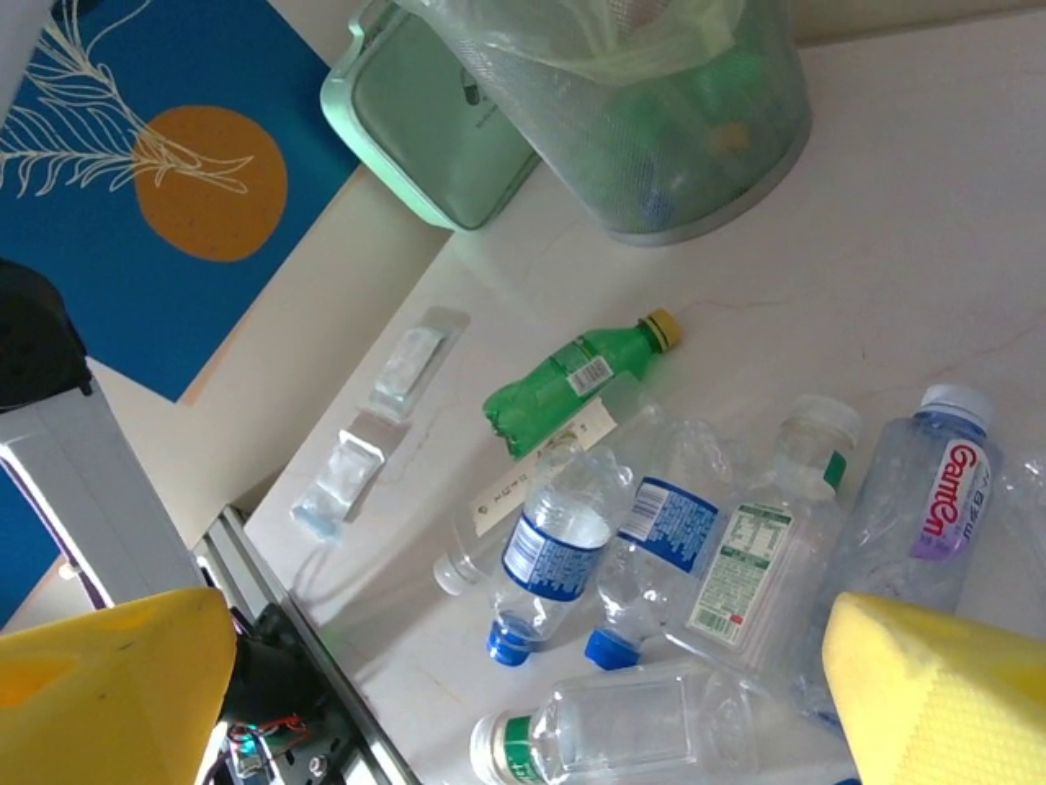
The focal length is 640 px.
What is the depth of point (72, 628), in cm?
7.7
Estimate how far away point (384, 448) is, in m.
0.660
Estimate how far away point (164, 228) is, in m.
0.676
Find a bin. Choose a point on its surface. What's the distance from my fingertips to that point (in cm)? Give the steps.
Where the fingertips would meet: at (529, 622), depth ≈ 9.4 cm
Bin: at (442, 131), depth ≈ 69.8 cm
Ahead = object depth - fingertip depth = 69.8 - 9.4 = 60.4 cm
Right of the fingertips ≈ -8.6 cm
Down from the fingertips ≈ -31.8 cm
Total distance = √(ahead² + right² + down²) = √(60.4² + (-8.6)² + (-31.8)²) = 68.8 cm
